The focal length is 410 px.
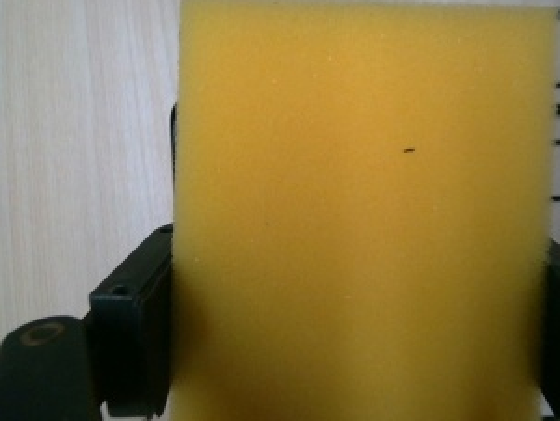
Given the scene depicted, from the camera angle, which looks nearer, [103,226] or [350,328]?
[350,328]

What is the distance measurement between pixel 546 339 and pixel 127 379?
0.254 feet

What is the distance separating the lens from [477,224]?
0.073 meters

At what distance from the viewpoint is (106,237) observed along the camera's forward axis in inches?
6.88

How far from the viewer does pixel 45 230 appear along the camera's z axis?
17.8 centimetres

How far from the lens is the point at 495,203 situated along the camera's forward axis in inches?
2.88

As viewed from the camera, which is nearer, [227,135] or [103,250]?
[227,135]

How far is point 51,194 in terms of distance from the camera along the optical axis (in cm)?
17.8

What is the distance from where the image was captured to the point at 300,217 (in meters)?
0.074

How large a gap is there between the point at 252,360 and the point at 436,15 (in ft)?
0.232

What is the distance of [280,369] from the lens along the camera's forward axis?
2.99 inches

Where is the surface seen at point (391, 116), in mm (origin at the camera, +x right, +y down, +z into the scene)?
(20, -17, 72)

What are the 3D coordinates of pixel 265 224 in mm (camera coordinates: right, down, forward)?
(-3, 3, 75)

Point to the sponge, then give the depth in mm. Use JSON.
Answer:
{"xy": [365, 220], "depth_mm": 74}

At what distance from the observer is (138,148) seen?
0.173 m

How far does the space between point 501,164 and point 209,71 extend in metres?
0.056

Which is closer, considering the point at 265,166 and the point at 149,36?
the point at 265,166

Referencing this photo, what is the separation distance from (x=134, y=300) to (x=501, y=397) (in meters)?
0.070
